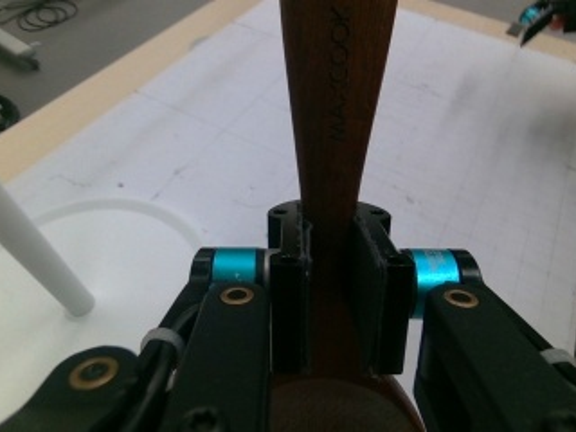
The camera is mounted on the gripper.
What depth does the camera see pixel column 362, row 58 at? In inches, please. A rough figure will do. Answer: 3
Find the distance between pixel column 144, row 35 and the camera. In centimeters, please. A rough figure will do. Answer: 172
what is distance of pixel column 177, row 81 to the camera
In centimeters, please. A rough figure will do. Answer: 48
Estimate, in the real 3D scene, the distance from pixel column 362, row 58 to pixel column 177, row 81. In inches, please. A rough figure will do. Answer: 18
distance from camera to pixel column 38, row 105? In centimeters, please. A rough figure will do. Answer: 141
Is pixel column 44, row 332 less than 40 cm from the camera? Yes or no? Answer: Yes.
